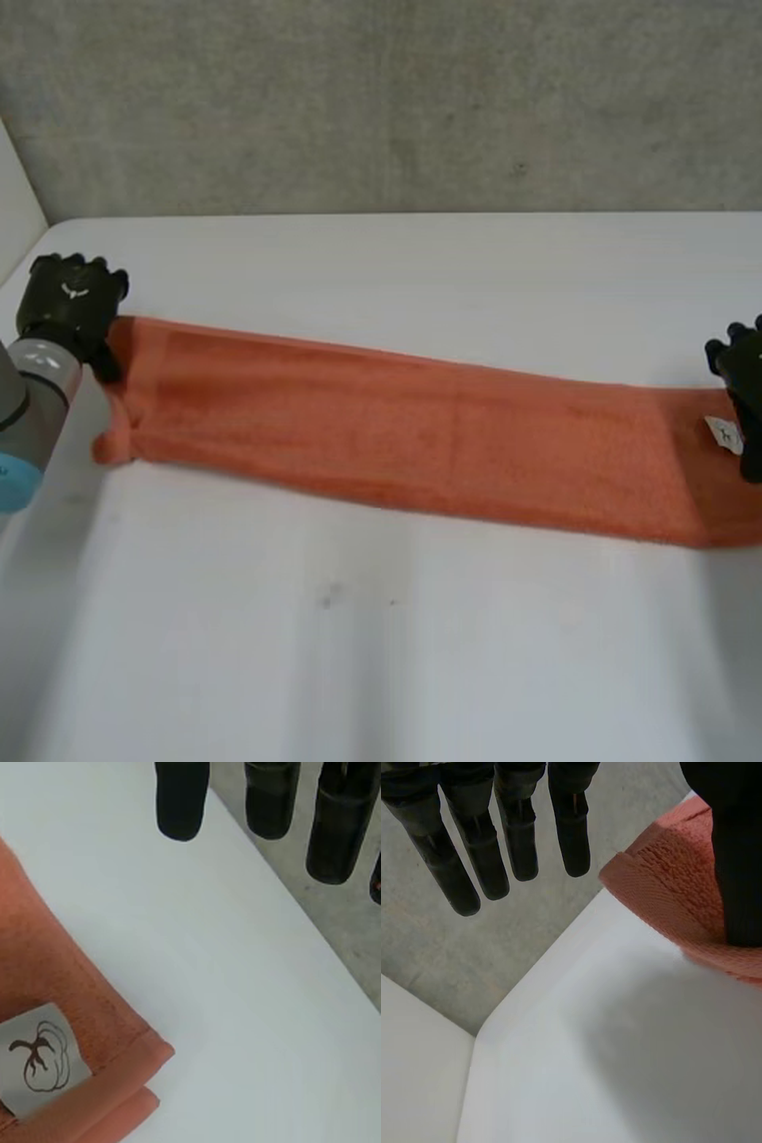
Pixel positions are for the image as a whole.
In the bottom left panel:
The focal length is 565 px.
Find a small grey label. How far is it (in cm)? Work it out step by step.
Location: (37, 1061)
Edge pixels: (14, 1017), (52, 1101)
Size in the image = √((52 − 14)² + (1101 − 1017)²) = 92 px
True size ≈ 3.3 cm
Depth = focal length × true size / size in the image = 565 × 3.3 / 92 = 20.3 cm
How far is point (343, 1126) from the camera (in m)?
0.412
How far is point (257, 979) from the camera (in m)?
0.426
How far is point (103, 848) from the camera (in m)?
0.353
